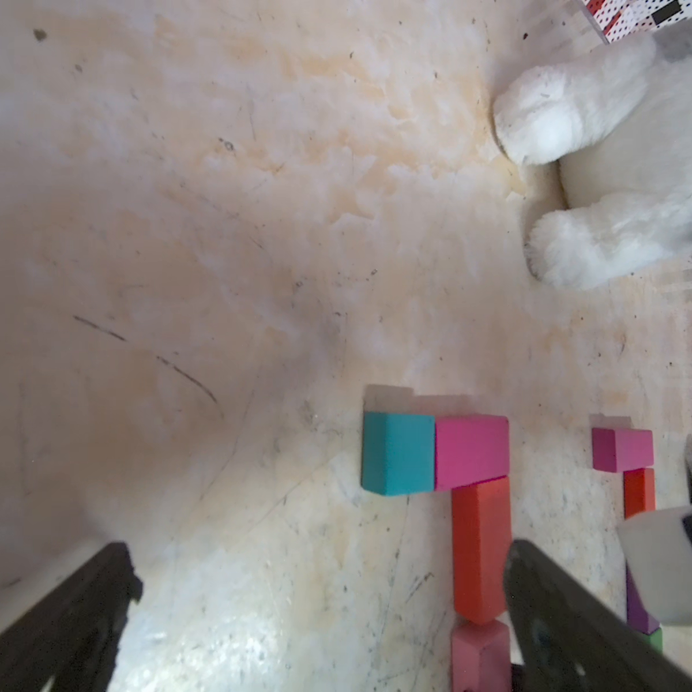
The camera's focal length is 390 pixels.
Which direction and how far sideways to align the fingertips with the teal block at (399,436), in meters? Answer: Right 0.034 m
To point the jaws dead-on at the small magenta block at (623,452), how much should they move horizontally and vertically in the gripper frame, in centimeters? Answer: Right 23.5 cm, down 11.6 cm
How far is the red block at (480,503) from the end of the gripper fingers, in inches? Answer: 4.8 in
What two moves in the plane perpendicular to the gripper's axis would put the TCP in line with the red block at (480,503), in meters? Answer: Right 0.079 m, down 0.059 m
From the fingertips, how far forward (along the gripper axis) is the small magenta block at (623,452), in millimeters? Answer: 165 mm
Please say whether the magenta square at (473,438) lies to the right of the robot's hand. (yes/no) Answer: Yes
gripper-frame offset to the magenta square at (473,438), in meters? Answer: Right 0.075 m, down 0.032 m, forward 0.082 m
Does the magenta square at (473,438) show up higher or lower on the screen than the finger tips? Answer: Higher
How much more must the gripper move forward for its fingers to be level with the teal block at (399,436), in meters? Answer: 0.060 m
